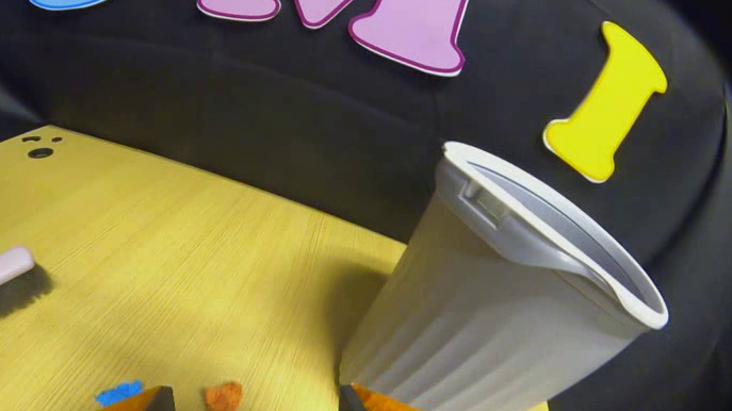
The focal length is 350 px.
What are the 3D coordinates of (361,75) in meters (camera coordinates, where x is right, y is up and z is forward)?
(0.006, 0.192, 0.420)

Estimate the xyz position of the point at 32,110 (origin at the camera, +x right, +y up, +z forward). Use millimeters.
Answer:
(-758, 315, 498)

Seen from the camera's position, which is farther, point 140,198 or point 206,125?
point 206,125

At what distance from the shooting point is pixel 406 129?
47.2 centimetres

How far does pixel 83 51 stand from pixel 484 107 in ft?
2.153

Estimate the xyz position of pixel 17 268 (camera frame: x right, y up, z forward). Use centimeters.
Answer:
(-28.6, -5.2, 16.8)

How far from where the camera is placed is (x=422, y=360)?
0.702 feet

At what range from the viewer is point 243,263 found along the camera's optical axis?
0.394 metres

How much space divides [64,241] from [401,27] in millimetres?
502

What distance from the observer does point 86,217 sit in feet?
1.100

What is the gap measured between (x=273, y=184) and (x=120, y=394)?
1.550ft

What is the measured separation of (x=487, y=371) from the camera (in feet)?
0.619

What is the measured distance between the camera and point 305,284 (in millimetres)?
409

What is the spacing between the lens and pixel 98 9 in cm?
33.6

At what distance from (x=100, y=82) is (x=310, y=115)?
0.405 m

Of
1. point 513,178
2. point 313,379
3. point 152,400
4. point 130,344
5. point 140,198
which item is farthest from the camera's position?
point 140,198

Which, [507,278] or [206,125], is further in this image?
[206,125]

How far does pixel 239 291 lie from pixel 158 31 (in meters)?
0.445

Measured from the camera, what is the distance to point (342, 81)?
0.431 metres

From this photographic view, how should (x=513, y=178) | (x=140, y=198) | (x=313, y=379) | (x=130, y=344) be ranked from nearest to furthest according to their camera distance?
(x=130, y=344) → (x=313, y=379) → (x=513, y=178) → (x=140, y=198)

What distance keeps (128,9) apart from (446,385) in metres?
0.646

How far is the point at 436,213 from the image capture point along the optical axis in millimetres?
235

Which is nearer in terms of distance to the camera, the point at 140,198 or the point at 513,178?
the point at 513,178
